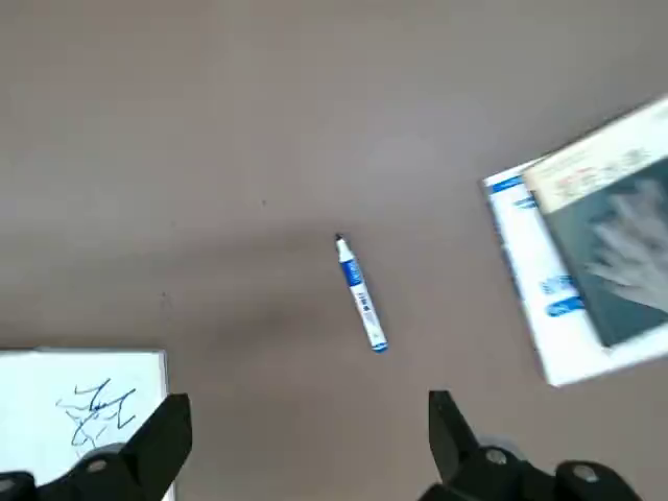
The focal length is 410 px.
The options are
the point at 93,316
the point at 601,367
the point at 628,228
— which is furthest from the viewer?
the point at 93,316

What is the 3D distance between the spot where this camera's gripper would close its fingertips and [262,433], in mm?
360

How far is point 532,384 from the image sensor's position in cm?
44.6

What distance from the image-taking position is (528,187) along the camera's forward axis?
0.40 meters

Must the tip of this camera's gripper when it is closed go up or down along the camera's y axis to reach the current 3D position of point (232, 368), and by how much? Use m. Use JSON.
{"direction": "down", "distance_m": 0.079}

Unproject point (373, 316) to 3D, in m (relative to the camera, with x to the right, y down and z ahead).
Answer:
(0.040, 0.069, 0.432)

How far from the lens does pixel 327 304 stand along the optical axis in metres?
0.45

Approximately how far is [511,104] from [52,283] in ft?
1.77

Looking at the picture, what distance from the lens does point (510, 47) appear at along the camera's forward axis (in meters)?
0.40

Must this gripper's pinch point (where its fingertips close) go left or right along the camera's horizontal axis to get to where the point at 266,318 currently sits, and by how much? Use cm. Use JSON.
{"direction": "left", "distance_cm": 6.8}

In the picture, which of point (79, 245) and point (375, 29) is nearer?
point (375, 29)

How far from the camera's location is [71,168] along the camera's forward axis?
440mm

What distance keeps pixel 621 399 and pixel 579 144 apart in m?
0.28

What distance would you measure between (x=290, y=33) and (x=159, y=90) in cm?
15.0

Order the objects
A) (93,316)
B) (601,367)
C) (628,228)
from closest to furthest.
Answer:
(628,228) → (601,367) → (93,316)

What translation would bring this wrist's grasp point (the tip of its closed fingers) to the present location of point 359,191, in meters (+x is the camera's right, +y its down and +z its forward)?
(0.034, -0.119, 0.272)

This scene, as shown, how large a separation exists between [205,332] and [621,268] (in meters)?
0.45

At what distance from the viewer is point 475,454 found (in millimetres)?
96

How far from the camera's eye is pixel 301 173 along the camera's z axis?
0.43m

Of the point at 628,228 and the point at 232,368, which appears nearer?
the point at 628,228

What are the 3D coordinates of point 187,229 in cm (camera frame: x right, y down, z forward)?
(-16.2, -2.5, 44.2)

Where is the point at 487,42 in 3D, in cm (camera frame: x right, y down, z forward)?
(15.3, -21.1, 40.2)

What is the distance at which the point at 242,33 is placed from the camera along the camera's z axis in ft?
1.35

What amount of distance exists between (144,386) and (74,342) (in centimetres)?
9.7

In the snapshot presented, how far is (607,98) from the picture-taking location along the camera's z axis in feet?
1.32

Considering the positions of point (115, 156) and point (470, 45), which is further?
point (115, 156)

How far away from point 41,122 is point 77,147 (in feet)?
0.15
